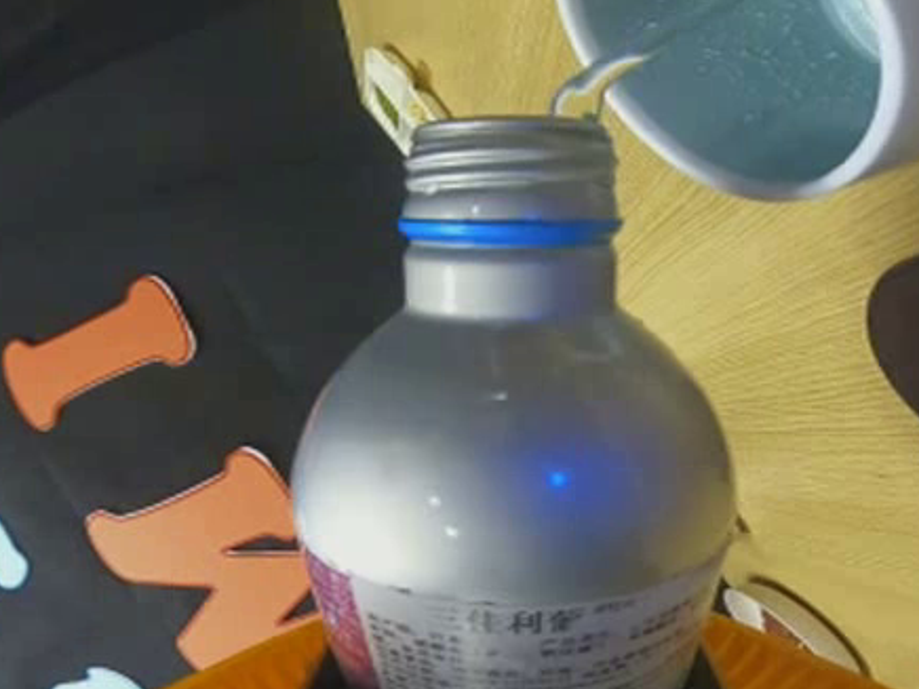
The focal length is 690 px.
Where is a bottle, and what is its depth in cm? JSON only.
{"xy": [517, 483], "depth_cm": 7.6}
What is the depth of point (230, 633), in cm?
66.6
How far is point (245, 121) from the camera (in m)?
0.63
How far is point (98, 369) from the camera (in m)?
0.62
